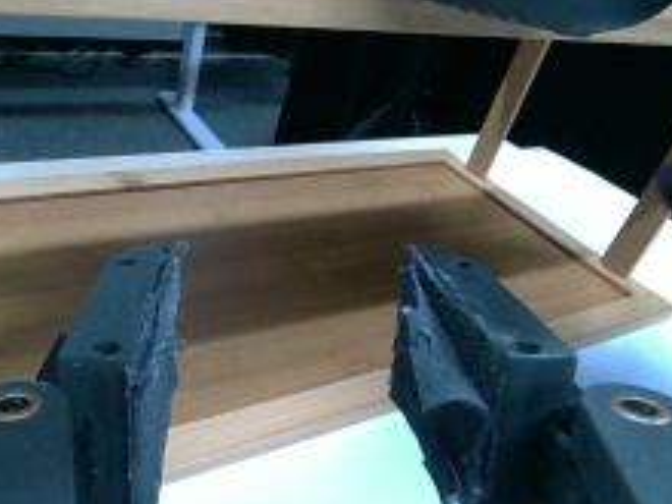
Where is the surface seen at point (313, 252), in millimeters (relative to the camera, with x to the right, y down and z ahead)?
(-16, 0, 417)

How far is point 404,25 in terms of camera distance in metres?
0.185

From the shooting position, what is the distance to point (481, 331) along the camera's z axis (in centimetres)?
8.4

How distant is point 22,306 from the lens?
11.86 inches

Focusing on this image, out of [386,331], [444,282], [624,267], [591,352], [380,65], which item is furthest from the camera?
[380,65]

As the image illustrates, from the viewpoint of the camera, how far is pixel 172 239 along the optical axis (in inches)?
15.12

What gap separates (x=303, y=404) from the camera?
0.986 ft

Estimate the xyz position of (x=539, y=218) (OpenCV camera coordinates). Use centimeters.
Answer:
(15.2, -2.5, 53.8)

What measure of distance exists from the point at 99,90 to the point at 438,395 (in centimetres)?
227.8

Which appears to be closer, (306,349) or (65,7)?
(65,7)

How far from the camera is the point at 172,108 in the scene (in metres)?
2.101

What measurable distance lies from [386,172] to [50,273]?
297 mm

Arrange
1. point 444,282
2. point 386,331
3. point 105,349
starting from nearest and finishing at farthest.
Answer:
point 105,349 → point 444,282 → point 386,331

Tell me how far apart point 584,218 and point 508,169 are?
83 mm

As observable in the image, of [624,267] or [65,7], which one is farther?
[624,267]

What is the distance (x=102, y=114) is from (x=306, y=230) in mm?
1775

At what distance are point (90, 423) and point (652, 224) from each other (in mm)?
463

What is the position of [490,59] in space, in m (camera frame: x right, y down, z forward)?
(0.335, -0.428, 1.555)

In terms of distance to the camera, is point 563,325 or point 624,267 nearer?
point 563,325

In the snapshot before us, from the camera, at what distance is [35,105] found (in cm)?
193.7

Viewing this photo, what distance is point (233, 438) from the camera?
273 mm

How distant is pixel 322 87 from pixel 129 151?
1.916 ft

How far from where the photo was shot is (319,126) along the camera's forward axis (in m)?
1.762
